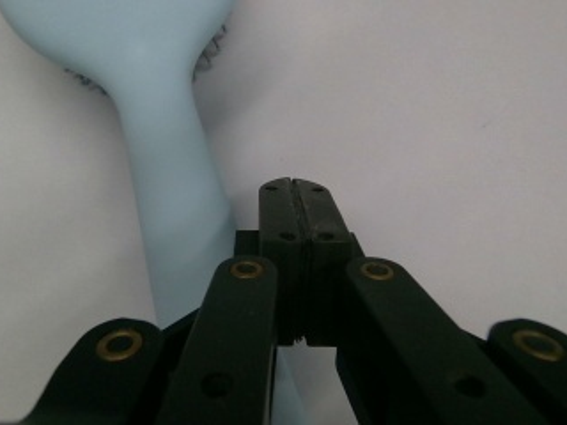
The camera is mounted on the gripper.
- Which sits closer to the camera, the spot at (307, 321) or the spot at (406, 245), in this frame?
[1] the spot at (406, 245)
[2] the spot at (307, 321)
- 2
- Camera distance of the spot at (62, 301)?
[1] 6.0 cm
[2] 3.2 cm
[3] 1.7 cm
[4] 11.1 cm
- 4
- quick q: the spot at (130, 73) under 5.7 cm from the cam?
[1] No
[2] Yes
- 1
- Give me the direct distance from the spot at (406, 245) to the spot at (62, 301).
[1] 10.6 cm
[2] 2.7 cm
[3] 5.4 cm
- 1
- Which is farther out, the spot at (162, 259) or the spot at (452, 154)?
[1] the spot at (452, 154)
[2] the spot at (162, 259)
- 1
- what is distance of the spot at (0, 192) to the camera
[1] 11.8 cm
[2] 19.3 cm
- 1
